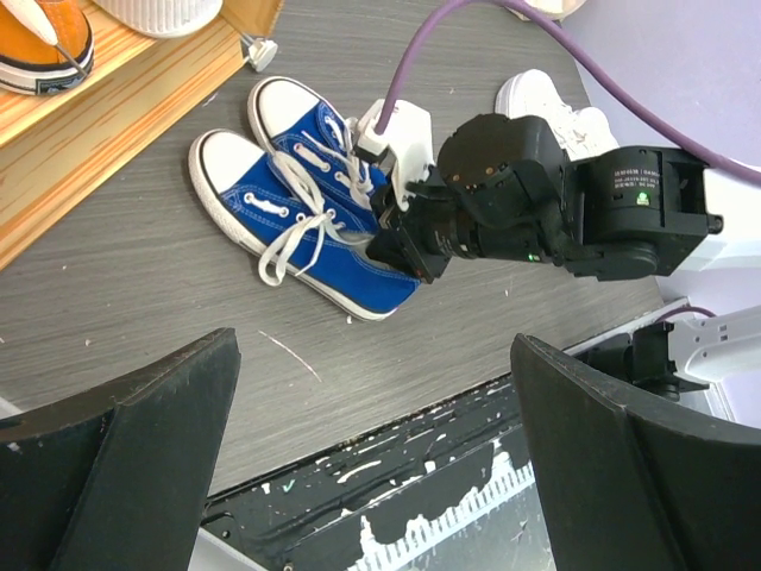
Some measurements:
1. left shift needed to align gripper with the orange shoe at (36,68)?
Yes.
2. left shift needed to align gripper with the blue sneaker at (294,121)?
Yes.
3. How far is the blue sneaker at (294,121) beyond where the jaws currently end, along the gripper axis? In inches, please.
13.9 in.
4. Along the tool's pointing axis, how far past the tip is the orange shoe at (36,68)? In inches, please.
6.3 in.
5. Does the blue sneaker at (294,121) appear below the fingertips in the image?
No.
